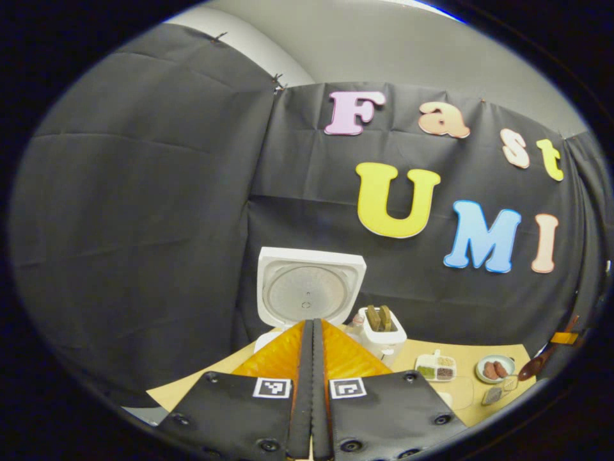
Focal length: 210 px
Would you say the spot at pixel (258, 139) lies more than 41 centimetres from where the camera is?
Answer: Yes.
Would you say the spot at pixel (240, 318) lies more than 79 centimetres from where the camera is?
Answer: Yes.
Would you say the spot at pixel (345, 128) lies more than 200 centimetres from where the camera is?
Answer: No.
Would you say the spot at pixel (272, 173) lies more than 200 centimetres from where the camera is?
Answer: No.
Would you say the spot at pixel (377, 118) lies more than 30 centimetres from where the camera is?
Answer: Yes.
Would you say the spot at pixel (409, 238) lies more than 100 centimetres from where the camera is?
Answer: No.
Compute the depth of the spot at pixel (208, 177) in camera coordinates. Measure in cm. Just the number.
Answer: 78.0
